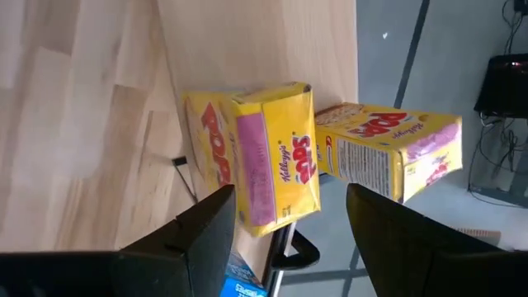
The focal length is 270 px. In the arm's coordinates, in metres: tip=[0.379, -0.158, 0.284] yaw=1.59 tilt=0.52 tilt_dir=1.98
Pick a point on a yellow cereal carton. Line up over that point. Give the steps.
Yellow cereal carton: pixel (389, 148)
Where the gripper would land: (270, 181)
Error right in the picture ~ 0.092 m
Error up in the picture ~ 0.008 m
Picture right, in the arm's axes = (cos(yaw), sin(yaw)) = (cos(1.59), sin(1.59)) = (-0.019, 1.000)
Picture up, in the arm's axes = (-sin(yaw), cos(yaw)) = (-1.000, -0.019)
Move = error right * picture right + error up * picture up = 0.092 * (-0.019, 1.000) + 0.008 * (-1.000, -0.019) = (-0.010, 0.092) m
New position = tip + move = (0.379, -0.158) + (-0.010, 0.092) = (0.369, -0.066) m
Length of the move = sqrt((-0.010)**2 + 0.092**2) = 0.093 m
Already lined up (within 0.02 m)? 0.093 >= 0.02, so no
